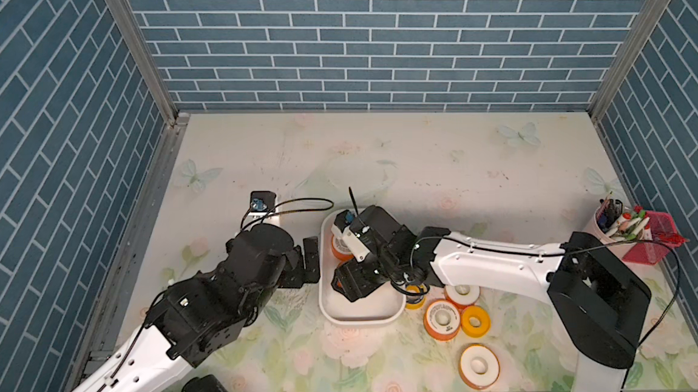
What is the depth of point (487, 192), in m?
1.094
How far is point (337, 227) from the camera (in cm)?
82.1
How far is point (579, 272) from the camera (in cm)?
53.1
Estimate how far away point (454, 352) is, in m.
0.837
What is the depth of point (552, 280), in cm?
49.2
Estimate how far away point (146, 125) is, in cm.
115.6
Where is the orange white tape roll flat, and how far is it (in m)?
(442, 318), 0.871 m
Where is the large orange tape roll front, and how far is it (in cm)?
(479, 368), 82.0 cm
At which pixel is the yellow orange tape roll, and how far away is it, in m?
(476, 323), 0.871 m
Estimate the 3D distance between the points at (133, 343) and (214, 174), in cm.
66.3
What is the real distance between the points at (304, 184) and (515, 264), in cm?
63.7
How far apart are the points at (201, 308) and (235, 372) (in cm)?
39.7
